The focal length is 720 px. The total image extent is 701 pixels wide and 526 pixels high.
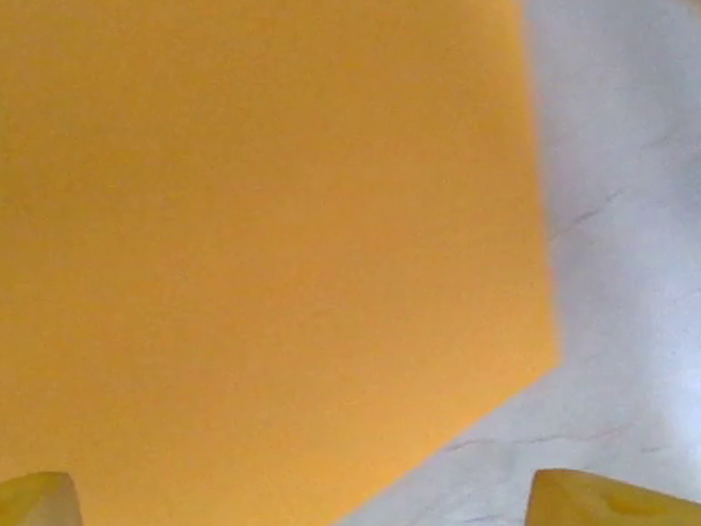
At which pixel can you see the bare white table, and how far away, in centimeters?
(667, 256), 26.2 centimeters

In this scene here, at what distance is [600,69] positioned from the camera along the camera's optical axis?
0.722 feet

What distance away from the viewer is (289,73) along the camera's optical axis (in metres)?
0.150

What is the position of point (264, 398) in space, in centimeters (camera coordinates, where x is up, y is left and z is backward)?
(-3.0, 1.9, -15.9)

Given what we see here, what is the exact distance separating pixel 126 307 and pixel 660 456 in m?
0.227

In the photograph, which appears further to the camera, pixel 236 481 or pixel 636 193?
pixel 636 193

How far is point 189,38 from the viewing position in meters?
0.134

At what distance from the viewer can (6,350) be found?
12.1 cm

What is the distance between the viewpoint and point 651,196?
0.249 metres

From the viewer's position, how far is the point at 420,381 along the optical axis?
0.190 meters

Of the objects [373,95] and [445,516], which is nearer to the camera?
[373,95]

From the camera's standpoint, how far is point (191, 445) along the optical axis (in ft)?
0.488

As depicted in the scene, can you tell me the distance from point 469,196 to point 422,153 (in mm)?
21

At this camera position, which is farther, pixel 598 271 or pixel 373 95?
pixel 598 271

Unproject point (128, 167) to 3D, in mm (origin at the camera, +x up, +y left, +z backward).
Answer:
(18, 42, -130)

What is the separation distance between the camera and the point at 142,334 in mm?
138

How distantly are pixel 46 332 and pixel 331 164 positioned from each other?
71mm

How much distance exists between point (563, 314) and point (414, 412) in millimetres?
65
